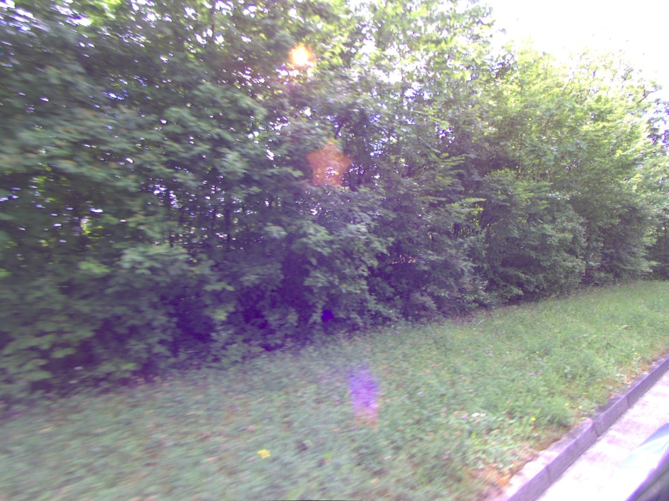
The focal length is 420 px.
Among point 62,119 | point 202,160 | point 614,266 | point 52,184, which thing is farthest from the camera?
point 614,266

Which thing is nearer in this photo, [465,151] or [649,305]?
[465,151]

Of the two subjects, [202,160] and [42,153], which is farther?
[202,160]

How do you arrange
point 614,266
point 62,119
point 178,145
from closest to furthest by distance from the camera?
1. point 62,119
2. point 178,145
3. point 614,266

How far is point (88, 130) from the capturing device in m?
3.06

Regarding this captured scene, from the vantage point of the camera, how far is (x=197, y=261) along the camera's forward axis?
15.2ft

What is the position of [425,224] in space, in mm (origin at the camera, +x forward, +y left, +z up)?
(7349, -1572, 436)

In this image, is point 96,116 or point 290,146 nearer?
point 96,116

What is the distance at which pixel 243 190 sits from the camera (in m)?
3.85

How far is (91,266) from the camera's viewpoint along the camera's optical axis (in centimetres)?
313

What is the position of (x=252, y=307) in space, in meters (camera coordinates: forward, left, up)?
(6.67, 1.34, -0.89)

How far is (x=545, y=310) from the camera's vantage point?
727 centimetres

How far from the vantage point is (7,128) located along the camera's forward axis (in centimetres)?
278

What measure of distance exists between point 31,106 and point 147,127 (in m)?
0.92

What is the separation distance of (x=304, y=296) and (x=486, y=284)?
5.47 metres

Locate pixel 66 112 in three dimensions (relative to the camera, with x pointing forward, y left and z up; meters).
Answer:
(3.06, 2.05, 1.02)

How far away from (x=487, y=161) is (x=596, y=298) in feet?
12.6

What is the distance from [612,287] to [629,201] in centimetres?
286

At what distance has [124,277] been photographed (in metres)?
3.44

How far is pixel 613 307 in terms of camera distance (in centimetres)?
792

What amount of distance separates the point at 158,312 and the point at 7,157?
321 cm

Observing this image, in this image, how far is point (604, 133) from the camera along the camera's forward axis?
10880 millimetres

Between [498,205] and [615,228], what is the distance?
718 cm
